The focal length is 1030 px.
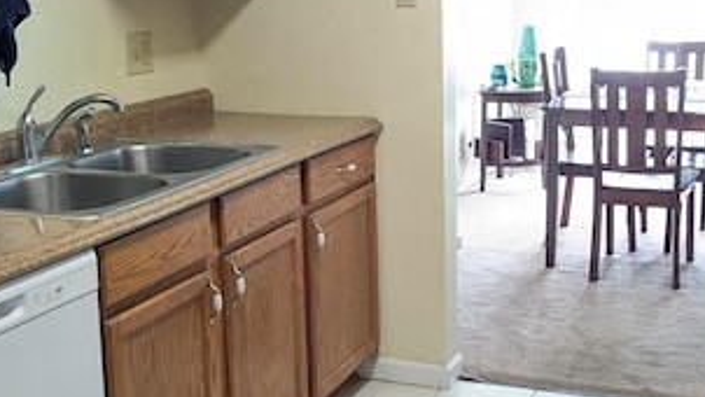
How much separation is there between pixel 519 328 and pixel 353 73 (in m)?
1.23

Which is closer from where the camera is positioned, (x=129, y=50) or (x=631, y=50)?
(x=129, y=50)

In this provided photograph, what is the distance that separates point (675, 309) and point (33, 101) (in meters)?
2.52

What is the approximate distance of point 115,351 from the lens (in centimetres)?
208

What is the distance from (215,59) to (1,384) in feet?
5.79

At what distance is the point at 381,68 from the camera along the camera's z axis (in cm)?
316

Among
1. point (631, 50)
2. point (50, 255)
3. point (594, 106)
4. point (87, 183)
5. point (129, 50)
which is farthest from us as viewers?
point (631, 50)

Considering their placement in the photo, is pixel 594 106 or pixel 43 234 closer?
pixel 43 234

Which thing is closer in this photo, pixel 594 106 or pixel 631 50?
pixel 594 106

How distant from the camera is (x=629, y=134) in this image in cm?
425

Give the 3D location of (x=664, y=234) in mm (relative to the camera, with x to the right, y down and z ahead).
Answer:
(1534, 180, 4933)

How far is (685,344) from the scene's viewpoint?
357 cm

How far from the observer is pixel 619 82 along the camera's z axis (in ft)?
13.6

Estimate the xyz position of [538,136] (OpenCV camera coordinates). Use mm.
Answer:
(1196, -398, 6525)

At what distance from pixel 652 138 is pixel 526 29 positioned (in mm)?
1584

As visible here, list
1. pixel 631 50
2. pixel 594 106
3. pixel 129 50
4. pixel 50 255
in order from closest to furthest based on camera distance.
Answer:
pixel 50 255 → pixel 129 50 → pixel 594 106 → pixel 631 50

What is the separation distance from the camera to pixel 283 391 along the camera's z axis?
2.77 meters

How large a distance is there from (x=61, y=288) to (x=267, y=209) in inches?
31.3

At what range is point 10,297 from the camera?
1.78 meters

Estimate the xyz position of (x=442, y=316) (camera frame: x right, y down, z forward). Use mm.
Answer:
(288, 374, 3259)

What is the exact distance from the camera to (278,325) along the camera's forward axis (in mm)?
2719

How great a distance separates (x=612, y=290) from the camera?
419 centimetres

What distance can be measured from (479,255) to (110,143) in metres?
2.30
